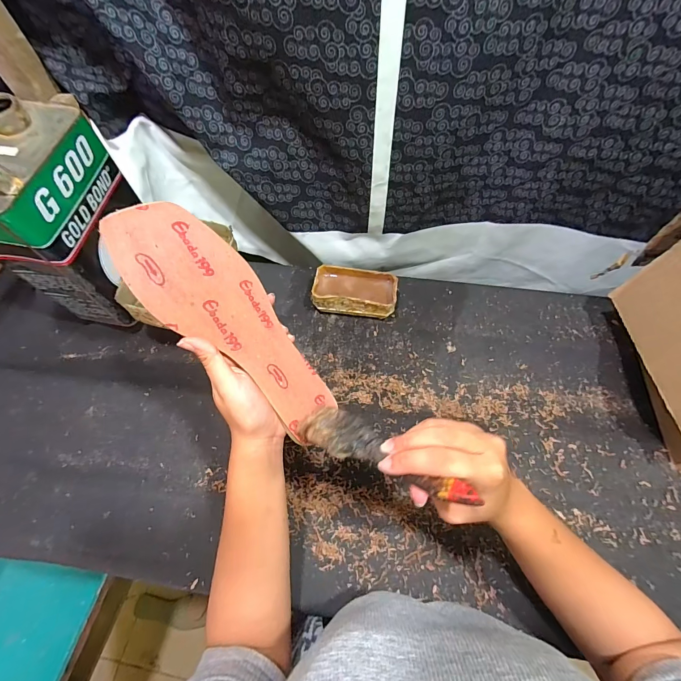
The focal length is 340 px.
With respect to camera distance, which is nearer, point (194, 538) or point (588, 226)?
point (194, 538)

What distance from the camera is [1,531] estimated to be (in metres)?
0.403

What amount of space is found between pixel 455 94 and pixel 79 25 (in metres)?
0.603

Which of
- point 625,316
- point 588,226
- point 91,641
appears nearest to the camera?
point 625,316

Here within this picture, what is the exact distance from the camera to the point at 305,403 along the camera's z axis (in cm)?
32.3

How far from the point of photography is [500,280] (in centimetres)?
85.5

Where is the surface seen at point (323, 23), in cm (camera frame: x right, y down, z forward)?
(-2.1, -38.5, 41.5)

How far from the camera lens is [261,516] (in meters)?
0.301

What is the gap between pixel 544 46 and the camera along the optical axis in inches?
17.54

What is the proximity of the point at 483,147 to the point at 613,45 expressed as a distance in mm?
180

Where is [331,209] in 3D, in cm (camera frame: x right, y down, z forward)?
(-1.8, -25.3, 66.0)

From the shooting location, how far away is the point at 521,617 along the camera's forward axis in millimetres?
363

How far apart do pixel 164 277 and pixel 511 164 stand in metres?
0.602

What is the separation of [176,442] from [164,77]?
1.725 feet

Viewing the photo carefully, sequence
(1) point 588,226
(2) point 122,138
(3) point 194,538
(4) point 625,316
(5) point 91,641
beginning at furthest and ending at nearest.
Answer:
(5) point 91,641 → (1) point 588,226 → (2) point 122,138 → (4) point 625,316 → (3) point 194,538

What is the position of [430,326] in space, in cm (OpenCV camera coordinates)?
(14.0, -2.1, 53.4)

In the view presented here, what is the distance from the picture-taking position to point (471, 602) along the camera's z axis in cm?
36.8

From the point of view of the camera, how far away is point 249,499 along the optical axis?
0.971ft

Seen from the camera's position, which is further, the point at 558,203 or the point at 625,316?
the point at 558,203

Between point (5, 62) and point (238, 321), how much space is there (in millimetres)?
624

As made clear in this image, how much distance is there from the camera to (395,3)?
0.401m

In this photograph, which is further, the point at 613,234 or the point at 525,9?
the point at 613,234

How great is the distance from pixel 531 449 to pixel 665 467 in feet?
0.542
